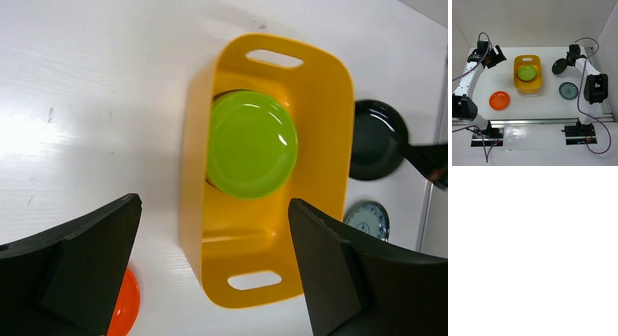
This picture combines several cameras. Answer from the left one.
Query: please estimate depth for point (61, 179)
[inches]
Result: 12.7 in.
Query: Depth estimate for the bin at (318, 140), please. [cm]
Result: 41.0 cm.
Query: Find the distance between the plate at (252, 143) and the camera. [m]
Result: 0.387 m.
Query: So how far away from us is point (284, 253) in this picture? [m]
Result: 0.437 m.
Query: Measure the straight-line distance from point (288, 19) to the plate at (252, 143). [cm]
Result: 22.0 cm.
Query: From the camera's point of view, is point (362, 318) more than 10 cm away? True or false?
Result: False.
